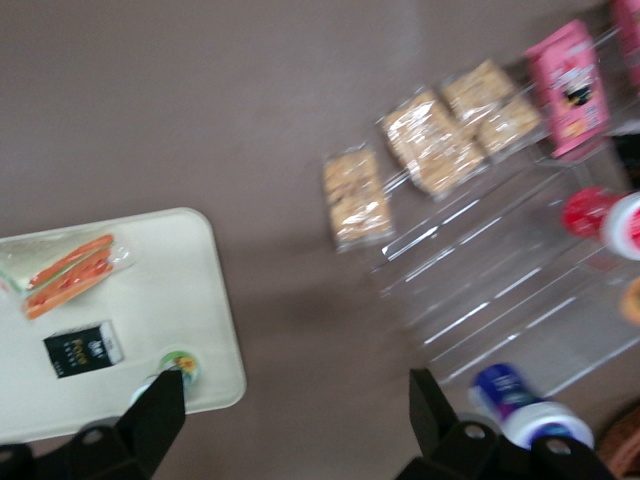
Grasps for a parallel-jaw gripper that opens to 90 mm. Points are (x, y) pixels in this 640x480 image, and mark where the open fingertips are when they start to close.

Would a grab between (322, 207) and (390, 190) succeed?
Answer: Yes

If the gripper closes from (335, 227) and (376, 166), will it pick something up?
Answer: No

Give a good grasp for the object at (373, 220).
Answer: [[320, 204], [391, 189]]

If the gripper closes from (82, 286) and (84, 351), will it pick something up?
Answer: No

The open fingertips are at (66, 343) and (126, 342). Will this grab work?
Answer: No

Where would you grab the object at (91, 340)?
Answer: [[78, 317], [98, 371]]

